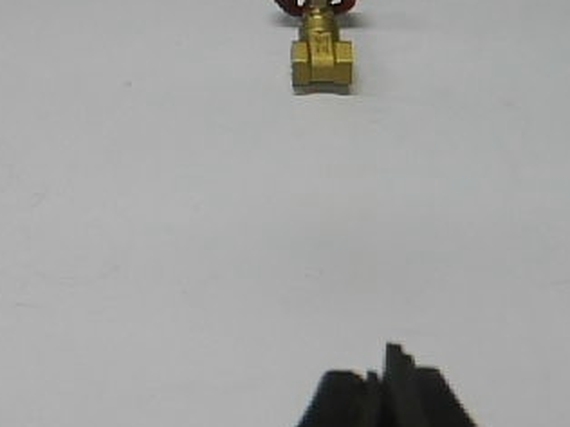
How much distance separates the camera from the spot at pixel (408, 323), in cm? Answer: approximately 40 centimeters
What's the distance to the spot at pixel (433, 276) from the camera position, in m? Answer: approximately 0.42 meters
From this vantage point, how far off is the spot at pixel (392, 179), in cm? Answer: approximately 46 centimeters
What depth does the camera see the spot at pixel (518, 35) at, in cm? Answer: approximately 53 centimeters
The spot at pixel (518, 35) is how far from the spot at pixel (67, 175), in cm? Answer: approximately 28 centimeters
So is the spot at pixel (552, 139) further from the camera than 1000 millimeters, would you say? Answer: no
